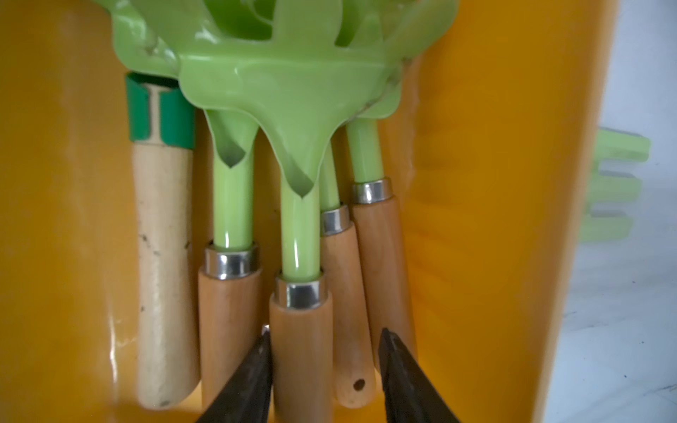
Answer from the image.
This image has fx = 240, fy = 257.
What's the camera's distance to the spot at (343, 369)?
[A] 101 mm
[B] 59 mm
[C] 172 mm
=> [A] 101 mm
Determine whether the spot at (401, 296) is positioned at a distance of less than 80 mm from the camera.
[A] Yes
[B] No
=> [B] No
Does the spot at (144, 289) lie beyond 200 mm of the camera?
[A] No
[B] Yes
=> [A] No
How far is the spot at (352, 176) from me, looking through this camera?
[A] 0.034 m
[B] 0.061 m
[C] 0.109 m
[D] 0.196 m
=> [C] 0.109 m
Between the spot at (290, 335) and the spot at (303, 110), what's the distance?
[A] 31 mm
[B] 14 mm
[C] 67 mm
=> [C] 67 mm
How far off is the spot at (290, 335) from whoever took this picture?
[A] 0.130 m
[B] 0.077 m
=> [B] 0.077 m
